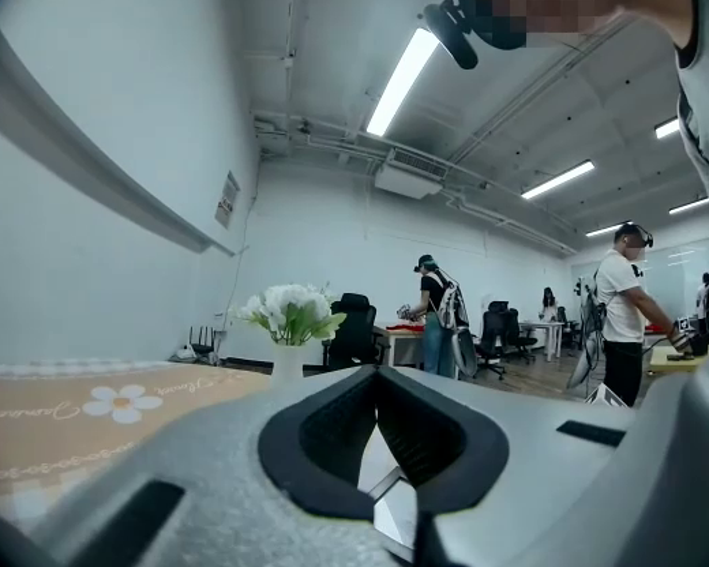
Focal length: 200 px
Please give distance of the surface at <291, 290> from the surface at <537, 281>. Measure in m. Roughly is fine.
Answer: 6.2
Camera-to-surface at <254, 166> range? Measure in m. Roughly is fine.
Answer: 2.6
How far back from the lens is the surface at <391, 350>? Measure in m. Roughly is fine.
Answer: 2.1
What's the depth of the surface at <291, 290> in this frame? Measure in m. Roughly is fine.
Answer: 0.3
